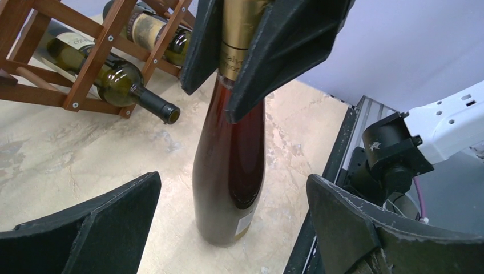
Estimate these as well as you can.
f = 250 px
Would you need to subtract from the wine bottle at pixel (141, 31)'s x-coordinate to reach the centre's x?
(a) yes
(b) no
b
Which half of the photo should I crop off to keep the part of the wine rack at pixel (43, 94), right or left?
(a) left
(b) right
b
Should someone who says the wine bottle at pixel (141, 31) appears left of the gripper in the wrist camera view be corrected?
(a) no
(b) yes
a
